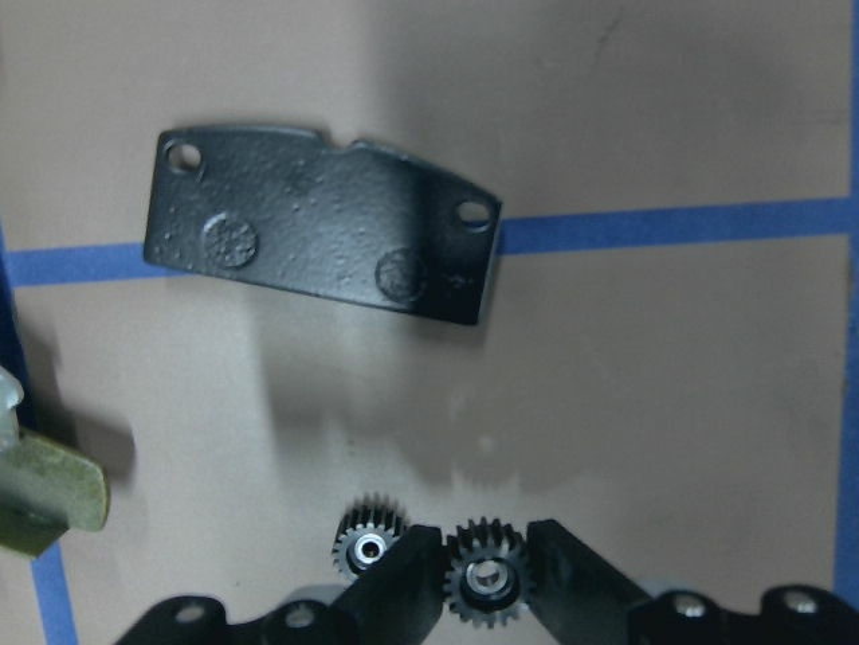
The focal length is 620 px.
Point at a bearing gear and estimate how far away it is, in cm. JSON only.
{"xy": [487, 578], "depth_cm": 14.0}
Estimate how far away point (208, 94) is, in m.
0.163
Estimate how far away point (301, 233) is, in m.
0.161
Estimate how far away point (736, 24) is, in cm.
16.2
